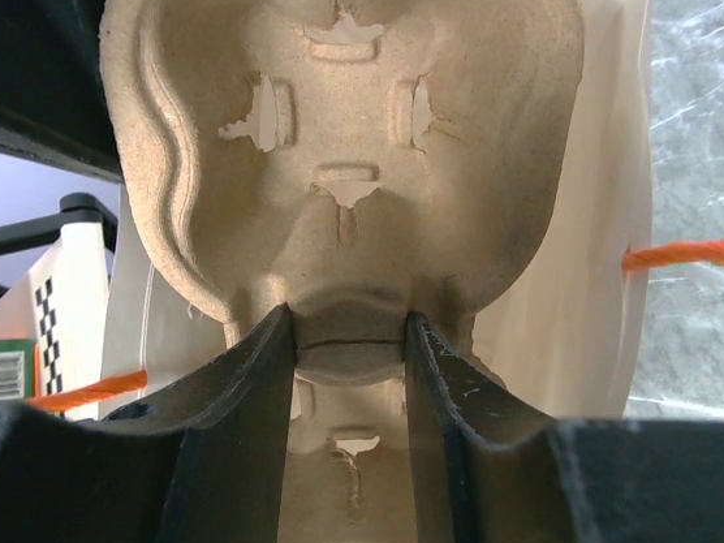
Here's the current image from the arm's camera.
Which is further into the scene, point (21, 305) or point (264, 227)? Point (21, 305).
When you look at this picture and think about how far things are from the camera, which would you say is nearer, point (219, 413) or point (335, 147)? Point (219, 413).
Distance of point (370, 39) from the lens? Approx. 13.7 centimetres.
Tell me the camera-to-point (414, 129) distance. Approx. 15.3 centimetres.
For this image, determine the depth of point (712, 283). Approx. 29.6 centimetres.
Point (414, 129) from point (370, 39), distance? Approx. 2.9 centimetres.
